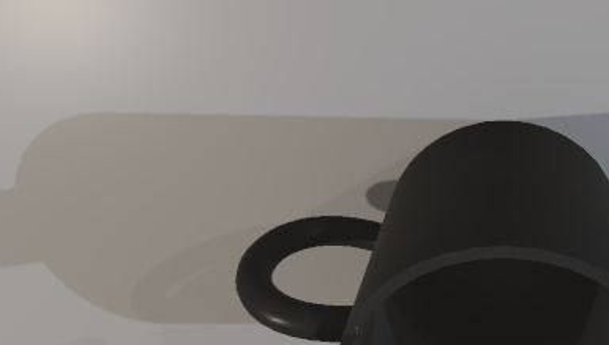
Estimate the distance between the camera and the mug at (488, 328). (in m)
0.228 m
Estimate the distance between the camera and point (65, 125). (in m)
0.250 m
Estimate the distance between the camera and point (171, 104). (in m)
0.235 m
